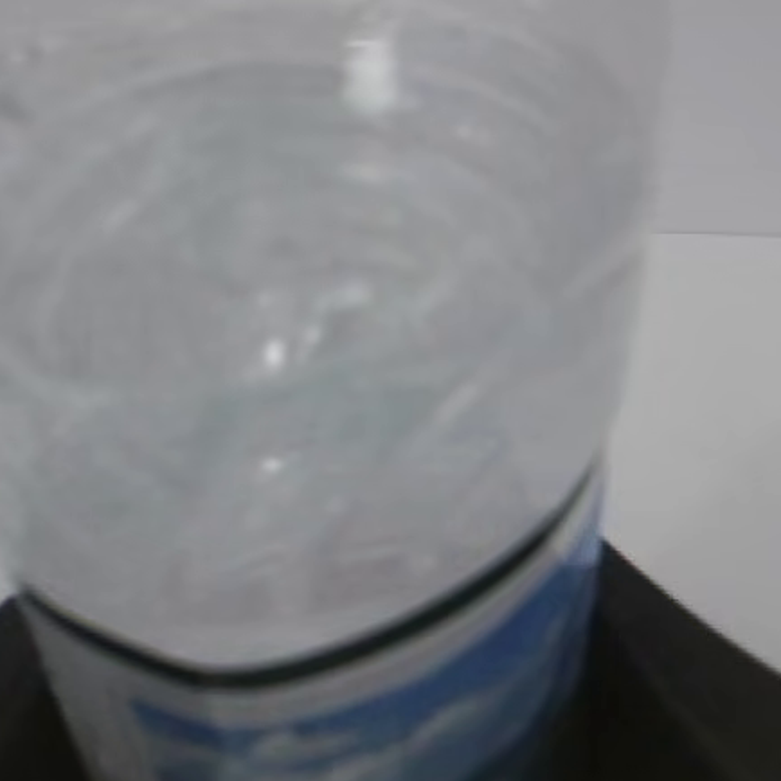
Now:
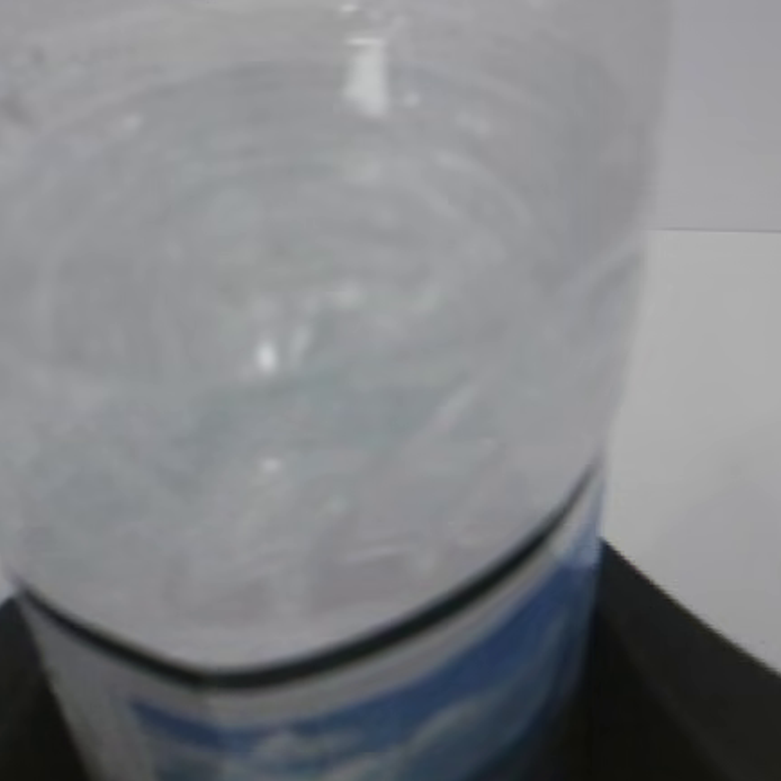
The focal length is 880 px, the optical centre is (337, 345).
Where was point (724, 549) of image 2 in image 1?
[742, 556]
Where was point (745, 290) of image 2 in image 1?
[767, 295]
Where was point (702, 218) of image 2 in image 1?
[724, 222]
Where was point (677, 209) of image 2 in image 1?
[698, 212]
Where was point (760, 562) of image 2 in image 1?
[778, 569]
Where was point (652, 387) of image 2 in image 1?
[670, 391]
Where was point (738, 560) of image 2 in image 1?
[756, 567]
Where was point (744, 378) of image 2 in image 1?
[764, 384]
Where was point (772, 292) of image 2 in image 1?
out of view
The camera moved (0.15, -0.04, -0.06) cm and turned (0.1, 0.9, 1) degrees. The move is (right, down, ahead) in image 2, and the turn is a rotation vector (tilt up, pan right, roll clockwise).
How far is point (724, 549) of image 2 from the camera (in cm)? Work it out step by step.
Same point in image 1: (742, 556)
Lens distortion: small
With the camera's turn undone = (742, 556) rotated by (-0.1, -0.9, -1) degrees = (729, 549)
Shift in x = 729 - 724 = 5 px, too small to triangulate
Estimated depth ≈ 29.5 cm
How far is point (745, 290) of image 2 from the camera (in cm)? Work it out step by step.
Same point in image 1: (767, 295)
Lens distortion: small
With the camera's turn undone = (767, 295) rotated by (-0.1, -0.9, -1) degrees = (749, 290)
Shift in x = 749 - 745 = 4 px, too small to triangulate
Estimated depth ≈ 41.9 cm
